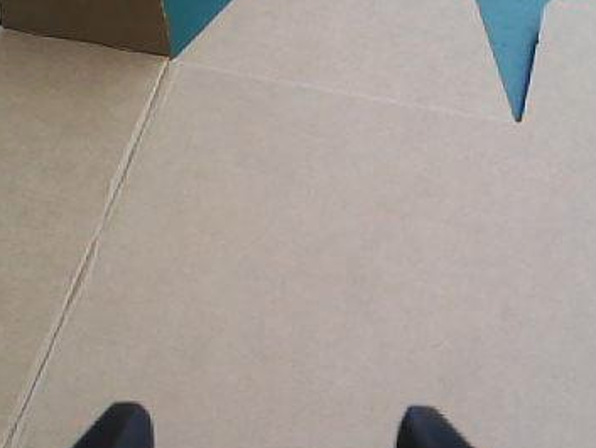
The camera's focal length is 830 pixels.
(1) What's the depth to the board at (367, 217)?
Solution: 39.3 centimeters
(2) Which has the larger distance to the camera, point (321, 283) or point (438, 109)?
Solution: point (438, 109)
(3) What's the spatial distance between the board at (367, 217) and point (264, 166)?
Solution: 5.7 centimeters
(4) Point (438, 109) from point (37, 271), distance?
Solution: 21.3 centimeters
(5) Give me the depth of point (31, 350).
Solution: 34.6 centimeters
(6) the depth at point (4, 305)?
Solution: 35.7 centimeters
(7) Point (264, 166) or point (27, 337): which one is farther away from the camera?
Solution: point (264, 166)
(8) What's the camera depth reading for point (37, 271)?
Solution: 36.7 centimeters
